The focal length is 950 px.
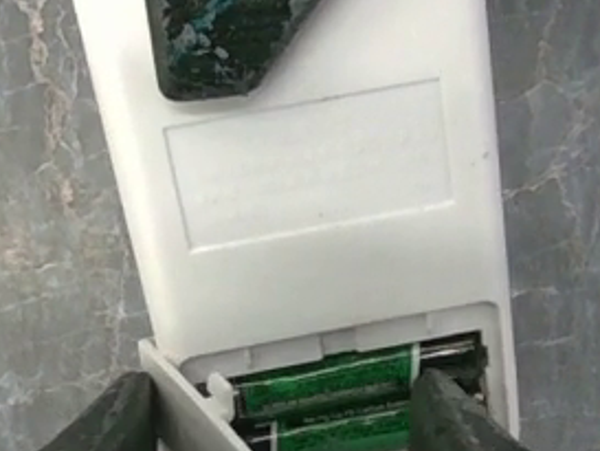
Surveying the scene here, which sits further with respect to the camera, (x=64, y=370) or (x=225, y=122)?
(x=64, y=370)

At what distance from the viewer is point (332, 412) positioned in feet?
0.474

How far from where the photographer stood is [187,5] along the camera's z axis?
0.115 m

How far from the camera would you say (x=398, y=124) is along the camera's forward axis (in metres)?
0.130

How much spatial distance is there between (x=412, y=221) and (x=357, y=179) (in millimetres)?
10

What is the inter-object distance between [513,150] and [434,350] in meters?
0.128

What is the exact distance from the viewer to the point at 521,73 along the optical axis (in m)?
0.255

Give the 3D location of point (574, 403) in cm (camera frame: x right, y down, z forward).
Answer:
(7.9, 5.2, 27.2)

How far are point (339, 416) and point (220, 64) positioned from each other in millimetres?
58

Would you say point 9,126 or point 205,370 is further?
point 9,126

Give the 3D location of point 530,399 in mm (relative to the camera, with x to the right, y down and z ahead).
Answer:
(66, 50, 271)

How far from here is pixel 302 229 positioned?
0.134 m

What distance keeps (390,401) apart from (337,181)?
0.036 m

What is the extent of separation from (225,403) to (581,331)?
15.7 cm

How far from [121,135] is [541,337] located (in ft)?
0.566

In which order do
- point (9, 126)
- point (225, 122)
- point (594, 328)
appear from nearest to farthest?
point (225, 122), point (9, 126), point (594, 328)

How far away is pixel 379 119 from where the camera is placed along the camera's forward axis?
130mm

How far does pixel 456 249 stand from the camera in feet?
0.449

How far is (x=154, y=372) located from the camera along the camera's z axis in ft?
0.461

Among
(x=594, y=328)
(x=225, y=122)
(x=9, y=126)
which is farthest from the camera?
(x=594, y=328)

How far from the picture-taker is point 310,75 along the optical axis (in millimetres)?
127

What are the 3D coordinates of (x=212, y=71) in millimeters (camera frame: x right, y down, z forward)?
(-11, -19, 118)
